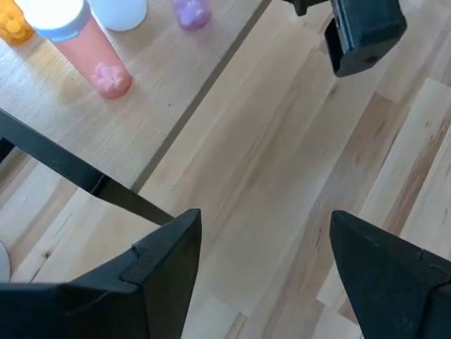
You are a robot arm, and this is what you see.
### From the camera's view, which way, left or right, would the pink bottle at (61,20) need to slide to meet the gripper?
A) right
B) left
A) right

### To set a cup down right next to the pink bottle at (61,20), which side of the image should it go on, left or right?
A) right
B) left
B) left

